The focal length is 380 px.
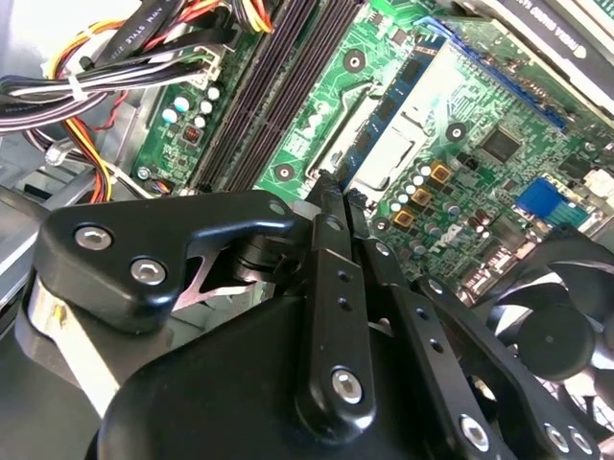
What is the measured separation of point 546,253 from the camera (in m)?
0.204

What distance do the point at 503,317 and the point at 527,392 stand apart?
0.152 m

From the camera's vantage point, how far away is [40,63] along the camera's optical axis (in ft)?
0.704

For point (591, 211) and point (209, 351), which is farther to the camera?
point (591, 211)

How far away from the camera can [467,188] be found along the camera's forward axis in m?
0.245

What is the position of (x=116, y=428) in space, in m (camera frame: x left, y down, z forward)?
(0.025, 0.027, 0.050)

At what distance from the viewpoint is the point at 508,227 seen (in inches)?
10.15

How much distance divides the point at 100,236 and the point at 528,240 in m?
0.234

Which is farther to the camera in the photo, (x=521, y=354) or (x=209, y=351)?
(x=521, y=354)

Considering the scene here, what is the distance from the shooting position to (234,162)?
225 mm

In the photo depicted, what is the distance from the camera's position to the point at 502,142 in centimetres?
22.7

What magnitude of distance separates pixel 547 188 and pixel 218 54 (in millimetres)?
211

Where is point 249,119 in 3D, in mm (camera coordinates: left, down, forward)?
(31, -60, 211)

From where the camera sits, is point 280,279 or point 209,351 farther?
point 280,279

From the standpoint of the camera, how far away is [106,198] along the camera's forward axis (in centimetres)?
21.1

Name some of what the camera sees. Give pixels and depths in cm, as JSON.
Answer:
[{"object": "black fan", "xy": [556, 325], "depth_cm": 18.1}]

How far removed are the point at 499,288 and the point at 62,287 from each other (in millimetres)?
221

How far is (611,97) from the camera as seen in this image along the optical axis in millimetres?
147
